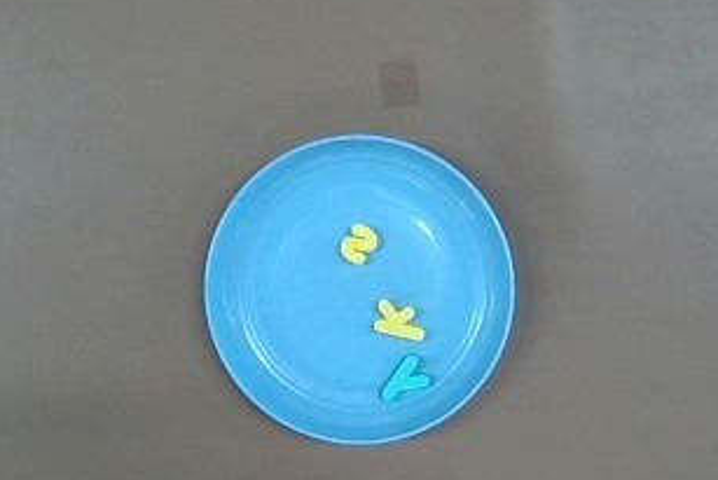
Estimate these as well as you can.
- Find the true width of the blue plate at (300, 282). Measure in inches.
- The breadth of the blue plate at (300, 282) is about 7.8 in.
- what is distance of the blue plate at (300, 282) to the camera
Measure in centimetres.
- The depth of the blue plate at (300, 282) is 59.5 cm.
